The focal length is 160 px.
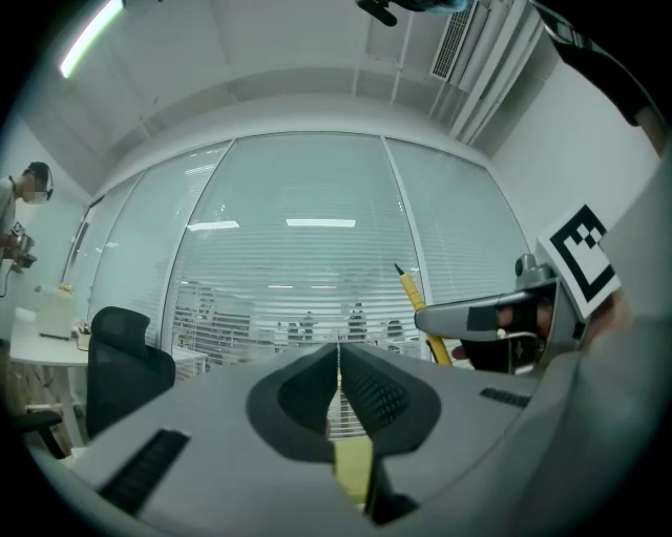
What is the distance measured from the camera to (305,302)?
1.750ft

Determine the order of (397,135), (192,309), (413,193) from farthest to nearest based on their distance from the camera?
(397,135), (413,193), (192,309)

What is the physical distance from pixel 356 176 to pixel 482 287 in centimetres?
83.8

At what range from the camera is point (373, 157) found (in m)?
0.826

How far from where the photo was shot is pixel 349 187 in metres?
0.723

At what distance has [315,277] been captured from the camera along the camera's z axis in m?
0.565

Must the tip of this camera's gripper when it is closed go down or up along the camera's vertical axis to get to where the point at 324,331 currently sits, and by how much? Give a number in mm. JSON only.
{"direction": "down", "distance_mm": 161}

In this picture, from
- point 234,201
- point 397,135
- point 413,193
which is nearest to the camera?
point 234,201

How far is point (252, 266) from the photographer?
557 mm

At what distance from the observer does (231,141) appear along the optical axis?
0.833 meters

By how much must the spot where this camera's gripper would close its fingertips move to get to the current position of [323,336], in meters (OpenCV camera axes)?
(-0.053, 0.174, 0.393)

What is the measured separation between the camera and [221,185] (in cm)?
68.8

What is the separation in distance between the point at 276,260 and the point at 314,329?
0.288 m

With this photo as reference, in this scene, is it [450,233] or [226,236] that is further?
[450,233]

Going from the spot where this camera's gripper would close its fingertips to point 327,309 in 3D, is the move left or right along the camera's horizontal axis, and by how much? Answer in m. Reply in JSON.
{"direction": "left", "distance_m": 0.044}

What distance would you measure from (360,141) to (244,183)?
30.90 inches

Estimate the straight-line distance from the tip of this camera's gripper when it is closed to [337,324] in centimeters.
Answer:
43.2

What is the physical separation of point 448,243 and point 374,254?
1.278 ft

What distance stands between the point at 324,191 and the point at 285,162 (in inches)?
13.25

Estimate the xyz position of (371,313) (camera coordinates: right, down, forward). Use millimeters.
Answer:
(118, 158, 538)

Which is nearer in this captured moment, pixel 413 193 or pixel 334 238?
pixel 334 238

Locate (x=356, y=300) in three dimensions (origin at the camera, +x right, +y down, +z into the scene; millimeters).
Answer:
(67, 114, 549)

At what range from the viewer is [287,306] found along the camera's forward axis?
0.524 m

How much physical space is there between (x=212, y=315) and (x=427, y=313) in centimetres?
66.6

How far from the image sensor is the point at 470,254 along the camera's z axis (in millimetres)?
650

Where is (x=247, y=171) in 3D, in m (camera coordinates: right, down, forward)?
(-0.501, -0.540, 0.729)
